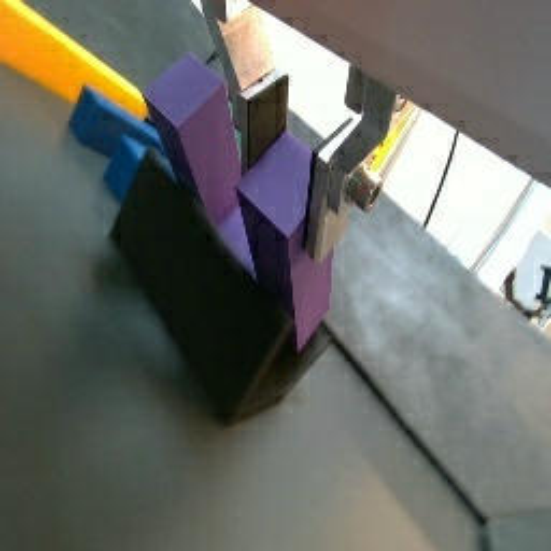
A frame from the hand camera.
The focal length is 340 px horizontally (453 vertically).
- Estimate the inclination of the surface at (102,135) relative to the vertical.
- 1 deg
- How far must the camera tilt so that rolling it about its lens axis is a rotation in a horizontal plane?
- 77 deg
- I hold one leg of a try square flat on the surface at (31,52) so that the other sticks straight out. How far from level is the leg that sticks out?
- 2 deg
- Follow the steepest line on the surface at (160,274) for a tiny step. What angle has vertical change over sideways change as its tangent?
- 90 deg
